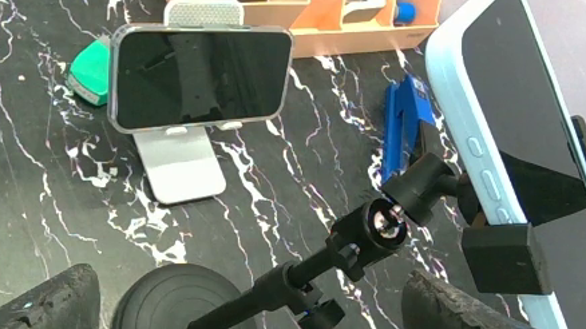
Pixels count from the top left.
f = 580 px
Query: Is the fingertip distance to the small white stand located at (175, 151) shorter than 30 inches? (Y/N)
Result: Y
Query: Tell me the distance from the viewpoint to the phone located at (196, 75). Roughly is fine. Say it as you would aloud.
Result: Seventeen inches
